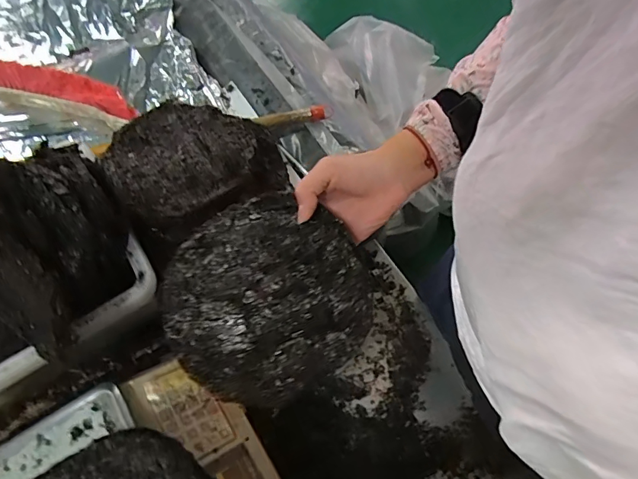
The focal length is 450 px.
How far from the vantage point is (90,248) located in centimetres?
48.0

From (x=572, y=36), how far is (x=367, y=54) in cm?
120.3

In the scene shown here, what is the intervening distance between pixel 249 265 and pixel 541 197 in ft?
0.929

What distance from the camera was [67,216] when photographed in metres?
0.457

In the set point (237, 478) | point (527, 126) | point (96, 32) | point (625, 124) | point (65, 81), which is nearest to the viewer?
point (625, 124)

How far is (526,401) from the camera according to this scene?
29.7 cm

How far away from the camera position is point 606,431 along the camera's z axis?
23.3 cm

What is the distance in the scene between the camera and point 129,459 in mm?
401

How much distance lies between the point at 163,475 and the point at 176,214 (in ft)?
0.934

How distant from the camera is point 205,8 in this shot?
2.978ft

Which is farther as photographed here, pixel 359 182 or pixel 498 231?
pixel 359 182

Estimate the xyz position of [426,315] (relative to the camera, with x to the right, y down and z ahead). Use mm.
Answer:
(190, 133, 797)

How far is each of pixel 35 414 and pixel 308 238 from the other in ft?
1.501

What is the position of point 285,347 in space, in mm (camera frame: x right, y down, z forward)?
(-33, 107, 446)

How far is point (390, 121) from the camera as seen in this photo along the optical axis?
1.144 metres

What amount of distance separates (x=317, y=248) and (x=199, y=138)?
0.296 m

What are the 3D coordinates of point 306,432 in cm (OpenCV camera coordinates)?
(-1.9, 29.5, 69.1)

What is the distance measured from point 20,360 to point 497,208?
20.14 inches

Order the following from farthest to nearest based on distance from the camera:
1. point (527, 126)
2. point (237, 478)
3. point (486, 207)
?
point (237, 478) → point (486, 207) → point (527, 126)

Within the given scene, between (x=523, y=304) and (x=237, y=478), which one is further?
(x=237, y=478)

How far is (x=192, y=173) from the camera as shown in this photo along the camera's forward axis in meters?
0.584

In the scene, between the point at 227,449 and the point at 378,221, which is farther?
the point at 227,449

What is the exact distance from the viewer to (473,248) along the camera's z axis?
296 millimetres
